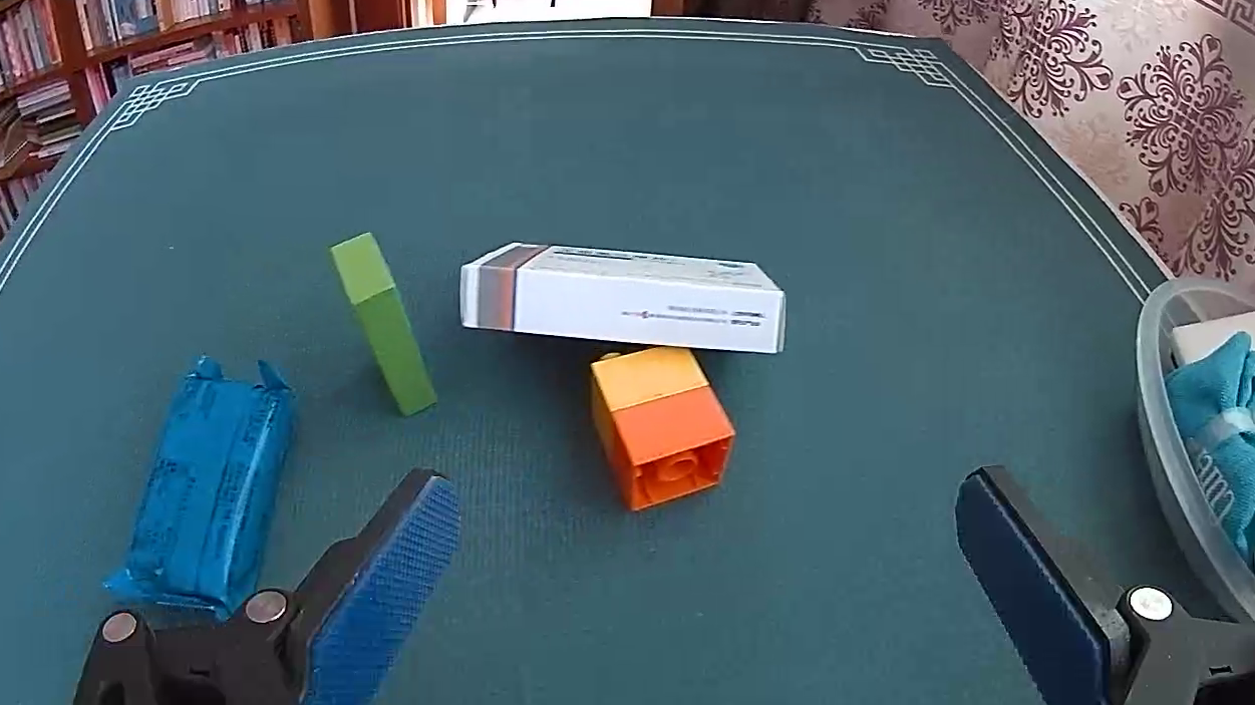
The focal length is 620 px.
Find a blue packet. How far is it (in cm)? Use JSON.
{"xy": [203, 519], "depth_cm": 13.0}
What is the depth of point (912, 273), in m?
0.29
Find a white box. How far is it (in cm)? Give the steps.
Location: (637, 298)
Edge pixels: (461, 282), (784, 311)
Size in the image = sqrt((784 - 461)**2 + (311 - 282)**2) = 324 px
True size ~ 10.1 cm
Depth = focal length * true size / size in the image = 620 * 10.1 / 324 = 19.3 cm
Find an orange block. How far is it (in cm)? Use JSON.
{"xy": [665, 429], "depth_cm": 17.3}
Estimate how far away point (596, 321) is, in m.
0.19
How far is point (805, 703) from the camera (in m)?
0.15
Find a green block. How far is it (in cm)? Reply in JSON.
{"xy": [369, 289], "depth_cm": 15.8}
